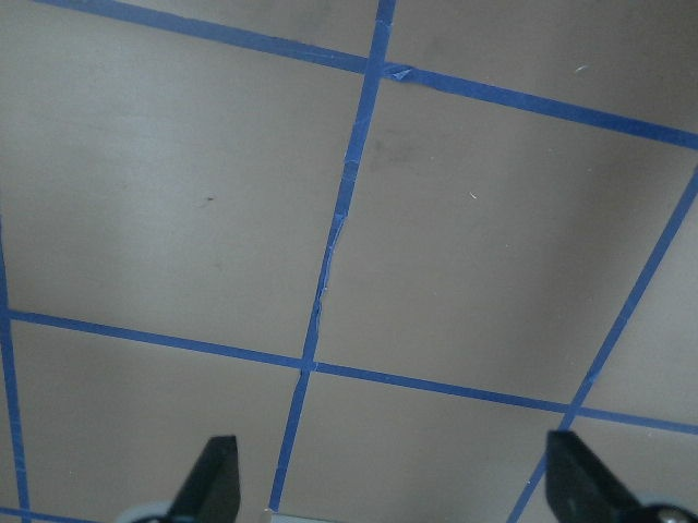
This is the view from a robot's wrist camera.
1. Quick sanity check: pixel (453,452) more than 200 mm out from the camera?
yes
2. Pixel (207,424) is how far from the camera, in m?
approximately 0.450 m
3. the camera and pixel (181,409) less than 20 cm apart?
no
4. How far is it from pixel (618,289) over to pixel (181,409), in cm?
approximately 37.3 cm
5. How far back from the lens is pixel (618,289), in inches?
approximately 15.3 in
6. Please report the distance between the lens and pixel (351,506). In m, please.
approximately 0.499 m
